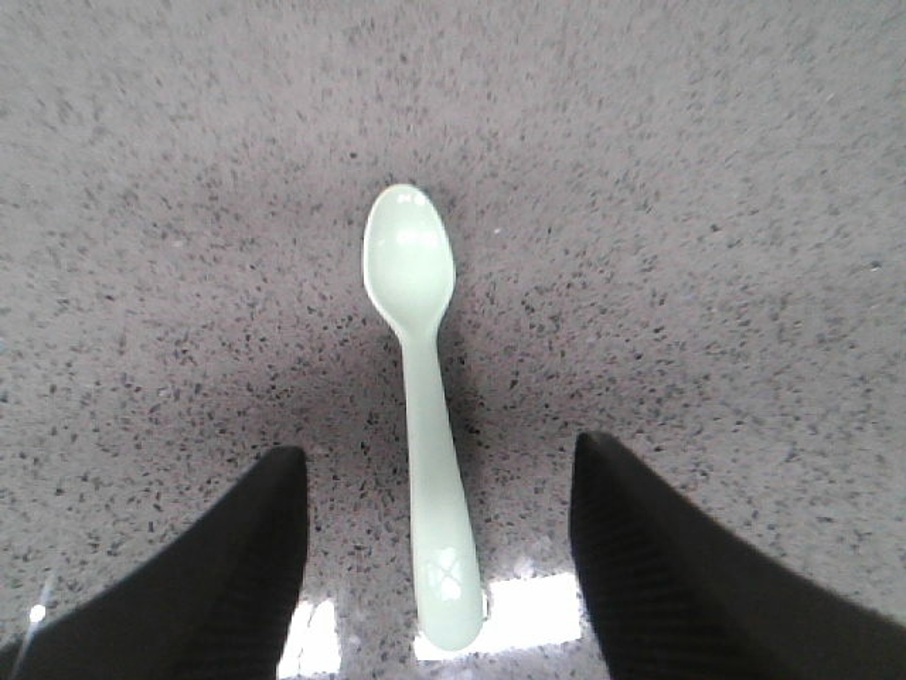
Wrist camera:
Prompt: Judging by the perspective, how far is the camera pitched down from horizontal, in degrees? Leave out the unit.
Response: 81

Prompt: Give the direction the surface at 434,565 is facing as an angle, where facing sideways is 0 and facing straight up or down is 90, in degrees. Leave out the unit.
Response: 77

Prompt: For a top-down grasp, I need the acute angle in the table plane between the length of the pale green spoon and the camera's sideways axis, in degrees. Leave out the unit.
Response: 85

